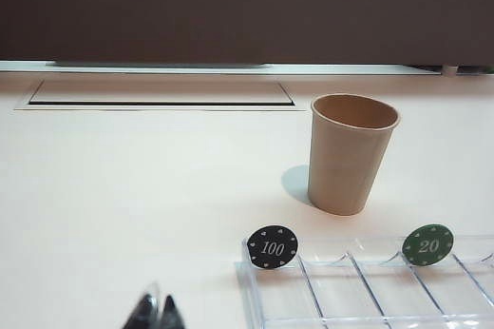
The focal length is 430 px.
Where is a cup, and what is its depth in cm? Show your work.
Pixel: (343, 174)
Edges: (351, 214), (356, 95)
Apparent span = sqrt((356 - 351)**2 + (214 - 95)**2) = 119 px
True span ~ 10.9 cm
Depth = focal length * true span / apparent span = 430 * 10.9 / 119 = 39.4 cm
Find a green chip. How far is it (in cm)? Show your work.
Pixel: (427, 245)
Edges: (405, 256), (451, 233)
Apparent span = sqrt((451 - 405)**2 + (256 - 233)**2) = 51 px
True span ~ 3.7 cm
Depth = focal length * true span / apparent span = 430 * 3.7 / 51 = 31.2 cm
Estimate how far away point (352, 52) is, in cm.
72.0
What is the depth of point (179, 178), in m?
0.437
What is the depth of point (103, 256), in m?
0.334
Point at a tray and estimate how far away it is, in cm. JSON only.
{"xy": [349, 293], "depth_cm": 31.0}
